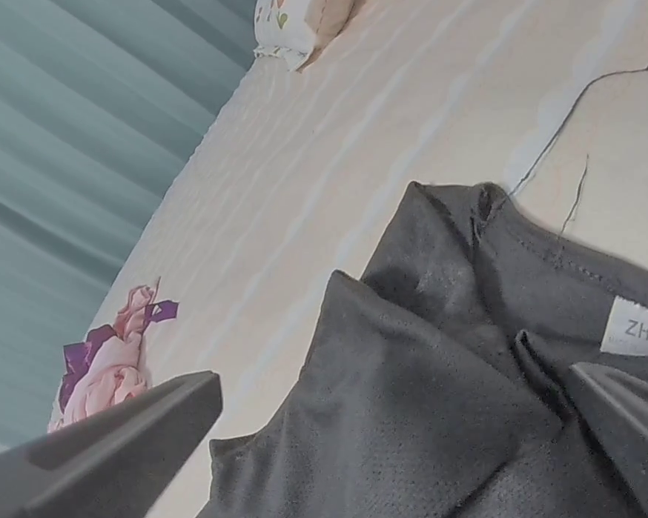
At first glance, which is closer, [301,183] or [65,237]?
[301,183]

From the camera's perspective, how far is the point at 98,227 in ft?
5.056

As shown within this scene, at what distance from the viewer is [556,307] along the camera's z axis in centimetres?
11.0

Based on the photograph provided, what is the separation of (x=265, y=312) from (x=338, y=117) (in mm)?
175

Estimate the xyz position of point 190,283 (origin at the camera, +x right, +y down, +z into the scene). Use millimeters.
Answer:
(-162, 32, 467)

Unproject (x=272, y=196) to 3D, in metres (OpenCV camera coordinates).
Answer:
(-0.050, -0.059, 0.363)

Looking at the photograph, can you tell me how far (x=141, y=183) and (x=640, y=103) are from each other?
65.50 inches

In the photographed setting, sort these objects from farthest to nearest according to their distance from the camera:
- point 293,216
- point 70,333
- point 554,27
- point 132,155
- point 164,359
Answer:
point 70,333, point 132,155, point 164,359, point 293,216, point 554,27

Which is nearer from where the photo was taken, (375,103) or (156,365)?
(375,103)

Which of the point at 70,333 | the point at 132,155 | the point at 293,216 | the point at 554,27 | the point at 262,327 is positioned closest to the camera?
the point at 554,27

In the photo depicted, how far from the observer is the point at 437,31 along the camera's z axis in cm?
25.0

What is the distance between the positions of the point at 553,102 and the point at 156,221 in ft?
3.601

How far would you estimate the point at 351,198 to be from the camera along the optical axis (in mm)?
245

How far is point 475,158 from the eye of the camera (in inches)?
6.54

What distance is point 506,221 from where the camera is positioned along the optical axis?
13.6 cm

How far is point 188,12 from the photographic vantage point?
1218 millimetres

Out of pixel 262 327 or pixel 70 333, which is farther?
pixel 70 333

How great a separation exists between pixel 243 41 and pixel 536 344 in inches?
60.78

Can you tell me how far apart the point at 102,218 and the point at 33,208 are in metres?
0.305

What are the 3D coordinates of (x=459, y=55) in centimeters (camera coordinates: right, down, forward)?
(8.5, -12.9, 21.2)

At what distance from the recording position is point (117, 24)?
116.7cm

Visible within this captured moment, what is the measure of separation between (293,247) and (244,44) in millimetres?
1360

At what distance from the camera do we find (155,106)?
136.2 cm
